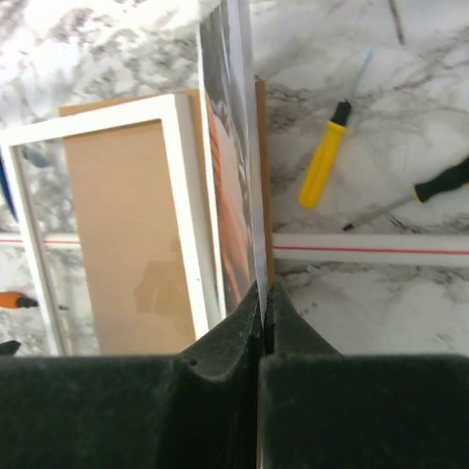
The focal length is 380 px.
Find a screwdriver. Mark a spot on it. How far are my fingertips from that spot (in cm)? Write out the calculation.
Where the fingertips would meet: pixel (271, 287), depth ≈ 14.9 cm
Screwdriver: pixel (323, 160), depth ≈ 34.5 cm
Ahead = object depth - fingertip depth = 34.5 - 14.9 = 19.6 cm
Right of the fingertips ≈ 3.9 cm
Down from the fingertips ≈ -8.8 cm
Distance = √(ahead² + right² + down²) = √(19.6² + 3.9² + (-8.8)²) = 21.8 cm
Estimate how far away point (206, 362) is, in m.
0.074
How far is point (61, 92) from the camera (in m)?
0.538
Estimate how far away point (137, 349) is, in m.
0.508
